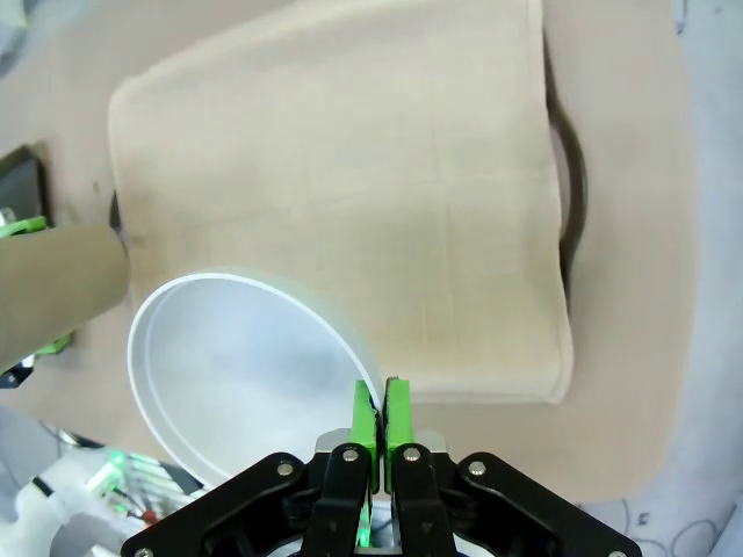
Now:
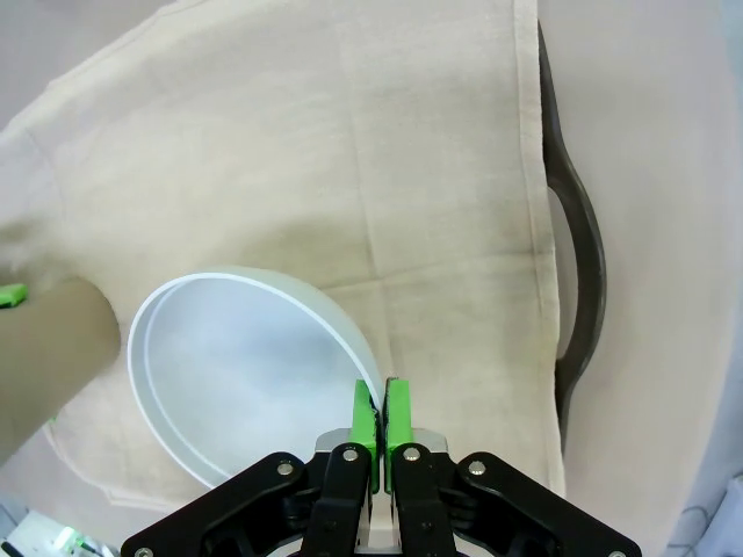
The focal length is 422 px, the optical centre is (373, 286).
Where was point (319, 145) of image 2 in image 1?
[409, 95]
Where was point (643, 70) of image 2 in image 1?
[614, 58]
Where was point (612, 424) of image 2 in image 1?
[607, 309]
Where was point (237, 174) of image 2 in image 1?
[352, 111]
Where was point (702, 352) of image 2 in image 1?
[673, 257]
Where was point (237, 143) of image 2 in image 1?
[354, 91]
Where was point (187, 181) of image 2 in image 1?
[315, 114]
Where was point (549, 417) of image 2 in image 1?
[557, 286]
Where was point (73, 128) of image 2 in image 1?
[224, 73]
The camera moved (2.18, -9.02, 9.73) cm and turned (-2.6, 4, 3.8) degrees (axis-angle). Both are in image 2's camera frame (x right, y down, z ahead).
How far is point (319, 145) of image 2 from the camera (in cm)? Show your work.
Match in image 1: (409, 95)
Lens distortion: too large to triangulate
Depth by eye: about 18.8 cm
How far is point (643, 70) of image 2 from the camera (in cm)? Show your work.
Match in image 1: (614, 58)
Lens distortion: too large to triangulate
Depth by eye: about 15.6 cm
